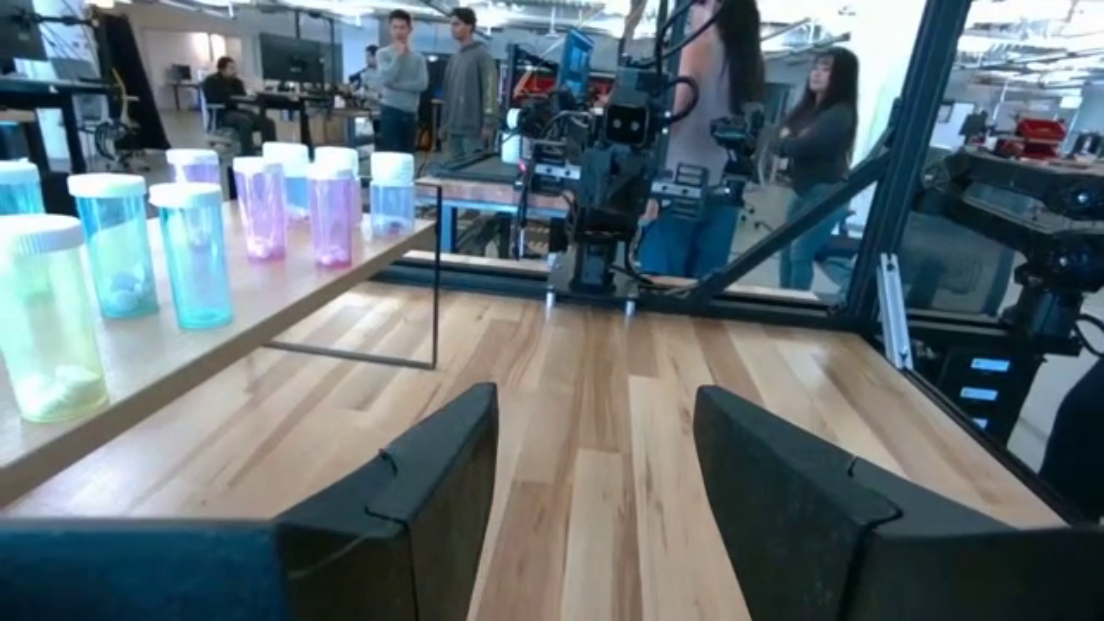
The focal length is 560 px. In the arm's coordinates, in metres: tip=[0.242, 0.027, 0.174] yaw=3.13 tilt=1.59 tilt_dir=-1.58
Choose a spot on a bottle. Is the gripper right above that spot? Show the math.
Bottle: pixel (47, 335)
Spot straight below the gripper: below the image
Offset right in the image ≈ -0.167 m
Offset up in the image ≈ 0.062 m
Image right, in the arm's axes = (cos(yaw), sin(yaw)) = (cos(3.13), sin(3.13)) = (-1.000, 0.012)
Image up, in the arm's axes = (-sin(yaw), cos(yaw)) = (-0.012, -1.000)
Move = offset right · image right + offset up · image up = -0.167 · (-1.000, 0.012) + 0.062 · (-0.012, -1.000) = (0.166, -0.064) m
Target = tip + move = (0.242, 0.027) + (0.166, -0.064) = (0.408, -0.037) m
Distance to move = √(0.166² + (-0.064)²) = 0.178 m
Lined up (within 0.02 m)? 0.178 ≥ 0.02, so no
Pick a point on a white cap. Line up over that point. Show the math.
White cap: pixel (100, 183)
Spot straight below the gripper: below the image
Offset right in the image ≈ -0.207 m
Offset up in the image ≈ 0.145 m
Image right, in the arm's axes = (cos(yaw), sin(yaw)) = (cos(3.13), sin(3.13)) = (-1.000, 0.012)
Image up, in the arm's axes = (-sin(yaw), cos(yaw)) = (-0.012, -1.000)
Move = offset right · image right + offset up · image up = -0.207 · (-1.000, 0.012) + 0.145 · (-0.012, -1.000) = (0.205, -0.147) m
Target = tip + move = (0.242, 0.027) + (0.205, -0.147) = (0.447, -0.120) m
Distance to move = √(0.205² + (-0.147)²) = 0.252 m
Lined up to begin with (within 0.02 m)? 0.252 ≥ 0.02, so no
